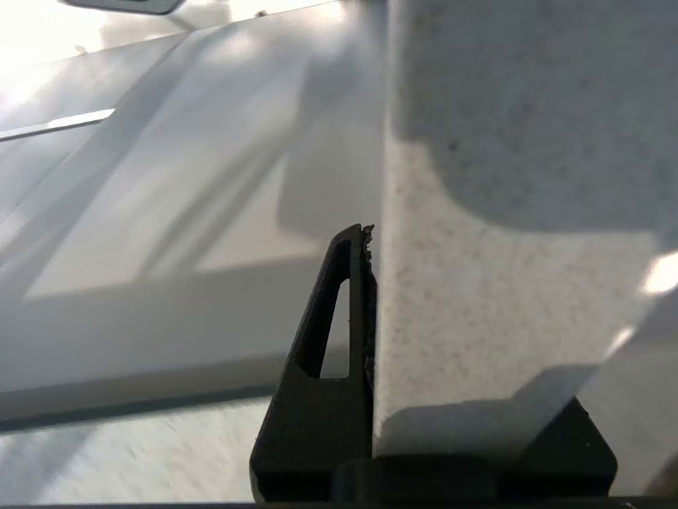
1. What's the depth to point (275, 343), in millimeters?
199 millimeters.
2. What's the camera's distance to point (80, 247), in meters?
Depth: 0.290 meters.
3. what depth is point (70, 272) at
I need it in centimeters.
Somewhere near 27.0 centimeters.
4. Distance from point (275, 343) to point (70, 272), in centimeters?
About 15.0 centimeters apart.
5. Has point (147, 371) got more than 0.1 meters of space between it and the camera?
yes
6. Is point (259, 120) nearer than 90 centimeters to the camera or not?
yes
